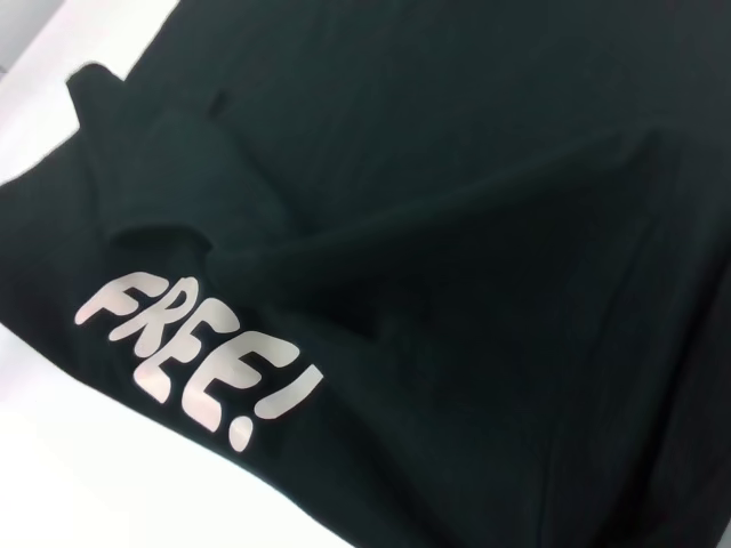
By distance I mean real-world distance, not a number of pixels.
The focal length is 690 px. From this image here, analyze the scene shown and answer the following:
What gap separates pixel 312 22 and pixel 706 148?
0.284 meters

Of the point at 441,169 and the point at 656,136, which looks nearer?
the point at 656,136

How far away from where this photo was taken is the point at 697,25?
318 mm

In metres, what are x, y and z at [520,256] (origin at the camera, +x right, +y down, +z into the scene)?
(0.067, -0.009, 0.313)

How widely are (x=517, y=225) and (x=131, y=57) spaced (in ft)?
1.435

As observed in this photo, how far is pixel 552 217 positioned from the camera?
31.2cm

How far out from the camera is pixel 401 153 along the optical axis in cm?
38.4

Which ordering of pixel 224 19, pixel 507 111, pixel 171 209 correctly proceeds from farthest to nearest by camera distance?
pixel 224 19
pixel 171 209
pixel 507 111

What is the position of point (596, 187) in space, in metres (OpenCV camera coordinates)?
(0.099, -0.039, 0.307)

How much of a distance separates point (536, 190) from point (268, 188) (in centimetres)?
17.3

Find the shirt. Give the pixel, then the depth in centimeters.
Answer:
(457, 263), 32.5 centimeters

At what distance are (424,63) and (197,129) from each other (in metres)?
0.175

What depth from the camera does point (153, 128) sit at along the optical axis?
521 mm

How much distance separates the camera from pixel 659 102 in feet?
1.023

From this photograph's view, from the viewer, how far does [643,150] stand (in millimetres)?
303

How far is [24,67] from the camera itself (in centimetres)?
75.4

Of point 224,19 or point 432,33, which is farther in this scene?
point 224,19

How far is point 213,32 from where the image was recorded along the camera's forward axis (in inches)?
21.51
